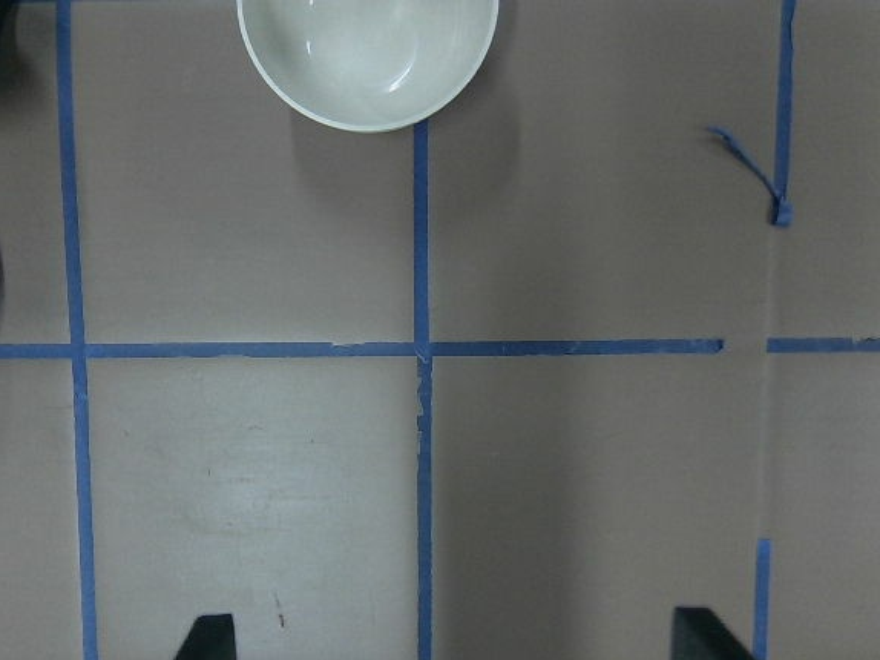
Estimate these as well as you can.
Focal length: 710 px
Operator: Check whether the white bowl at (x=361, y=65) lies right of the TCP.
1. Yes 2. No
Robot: 2
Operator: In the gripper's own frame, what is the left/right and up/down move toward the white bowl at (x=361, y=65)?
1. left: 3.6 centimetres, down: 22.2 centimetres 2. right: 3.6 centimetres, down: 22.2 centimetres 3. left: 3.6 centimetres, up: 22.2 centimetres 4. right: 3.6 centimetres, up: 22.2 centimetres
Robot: 3
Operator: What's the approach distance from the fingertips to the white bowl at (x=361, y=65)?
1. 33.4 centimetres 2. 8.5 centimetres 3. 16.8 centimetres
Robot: 1
